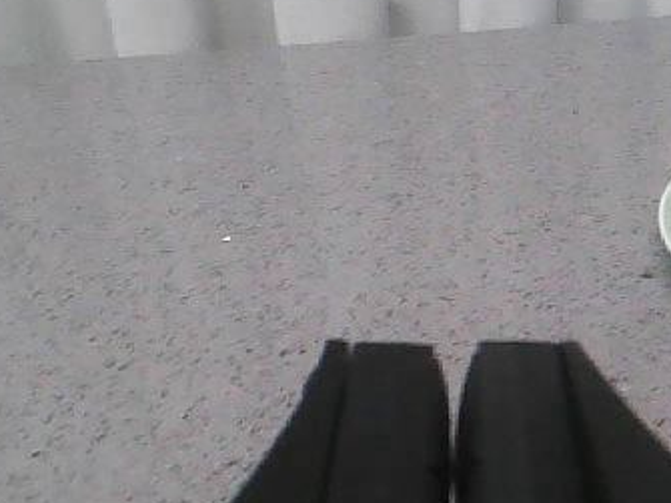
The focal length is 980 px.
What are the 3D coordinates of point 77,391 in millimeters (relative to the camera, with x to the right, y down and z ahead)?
(-92, 50, 375)

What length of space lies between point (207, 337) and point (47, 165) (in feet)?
0.700

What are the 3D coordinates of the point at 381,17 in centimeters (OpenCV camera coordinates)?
(3.3, -17.1, 70.8)

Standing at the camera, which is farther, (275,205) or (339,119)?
(339,119)

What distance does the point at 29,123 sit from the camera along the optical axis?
0.617 metres

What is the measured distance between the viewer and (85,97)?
25.56 inches

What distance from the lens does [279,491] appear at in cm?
8.7

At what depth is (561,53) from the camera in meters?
0.624

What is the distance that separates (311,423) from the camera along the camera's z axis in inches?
3.85

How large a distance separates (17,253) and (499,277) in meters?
0.223

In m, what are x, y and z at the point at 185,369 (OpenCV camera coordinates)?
(-0.054, 0.043, 0.376)

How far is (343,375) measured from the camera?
0.108 meters

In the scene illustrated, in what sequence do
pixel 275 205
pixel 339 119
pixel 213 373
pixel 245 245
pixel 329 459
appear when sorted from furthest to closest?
pixel 339 119 > pixel 275 205 > pixel 245 245 > pixel 213 373 > pixel 329 459

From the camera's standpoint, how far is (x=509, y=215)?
44.6cm

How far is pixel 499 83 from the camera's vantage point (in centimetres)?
59.0

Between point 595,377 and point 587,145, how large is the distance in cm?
41.6

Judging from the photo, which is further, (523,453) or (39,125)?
(39,125)

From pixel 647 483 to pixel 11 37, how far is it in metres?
0.733

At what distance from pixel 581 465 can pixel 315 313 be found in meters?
0.308

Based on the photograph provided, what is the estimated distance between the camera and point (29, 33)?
747mm

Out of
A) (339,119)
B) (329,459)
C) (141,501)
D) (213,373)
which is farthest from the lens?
(339,119)

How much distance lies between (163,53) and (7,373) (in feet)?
1.212

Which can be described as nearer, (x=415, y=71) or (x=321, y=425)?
(x=321, y=425)
